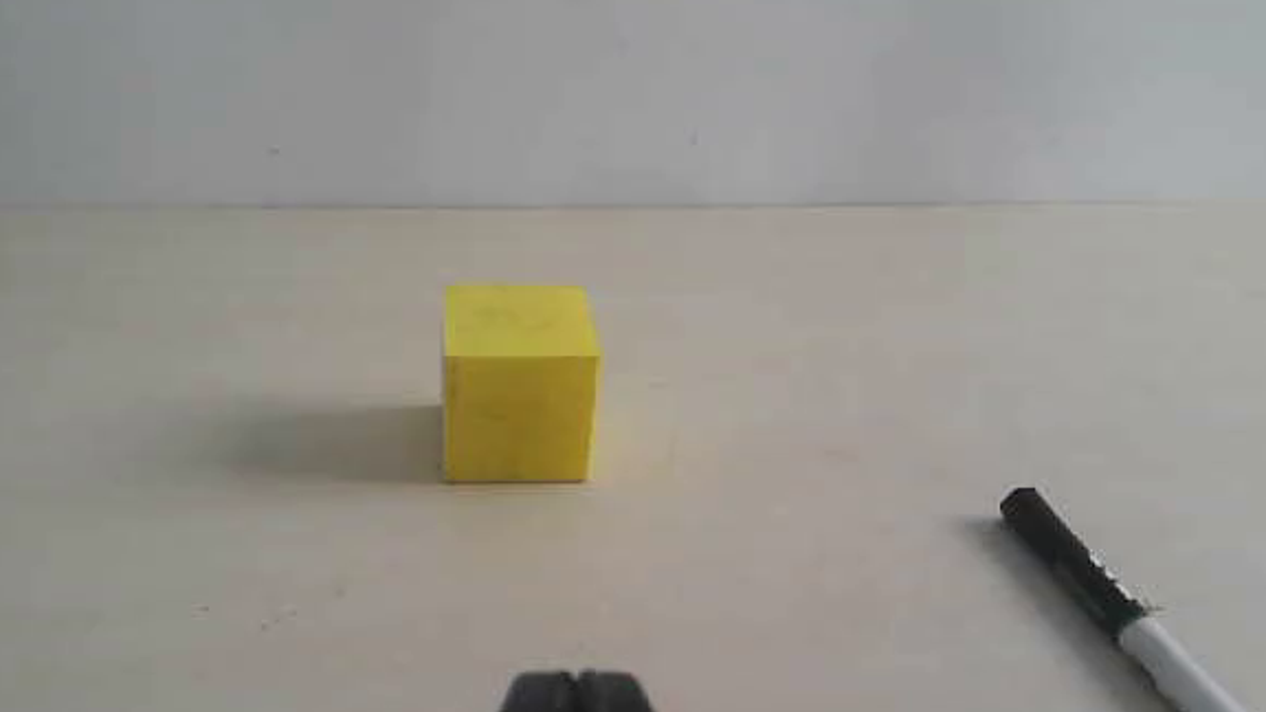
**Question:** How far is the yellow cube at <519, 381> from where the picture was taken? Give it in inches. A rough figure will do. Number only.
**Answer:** 16

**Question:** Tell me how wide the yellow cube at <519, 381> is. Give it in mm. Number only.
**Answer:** 59

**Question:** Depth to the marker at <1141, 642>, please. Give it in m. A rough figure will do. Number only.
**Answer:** 0.38

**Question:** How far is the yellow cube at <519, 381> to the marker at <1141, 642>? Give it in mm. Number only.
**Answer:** 239

